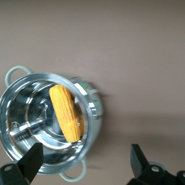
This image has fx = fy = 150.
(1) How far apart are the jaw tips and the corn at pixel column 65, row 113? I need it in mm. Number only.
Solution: 212
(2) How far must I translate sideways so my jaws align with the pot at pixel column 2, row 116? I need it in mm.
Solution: left by 205
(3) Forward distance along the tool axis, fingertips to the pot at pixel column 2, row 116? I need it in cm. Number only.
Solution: 17.6
